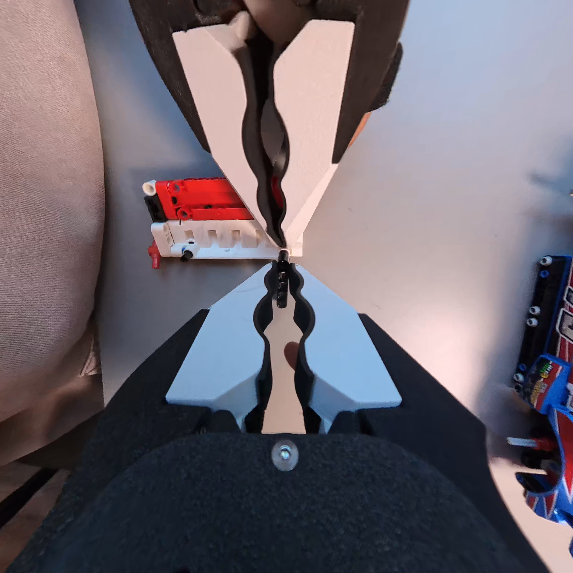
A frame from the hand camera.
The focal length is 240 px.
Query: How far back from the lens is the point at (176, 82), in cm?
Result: about 9.5 cm
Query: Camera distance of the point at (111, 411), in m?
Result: about 0.061 m
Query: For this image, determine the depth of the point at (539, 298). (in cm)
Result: about 15.4 cm
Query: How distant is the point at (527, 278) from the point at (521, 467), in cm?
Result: about 14.7 cm
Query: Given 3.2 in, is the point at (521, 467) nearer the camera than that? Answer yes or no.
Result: no
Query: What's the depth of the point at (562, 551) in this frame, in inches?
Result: about 7.6 in
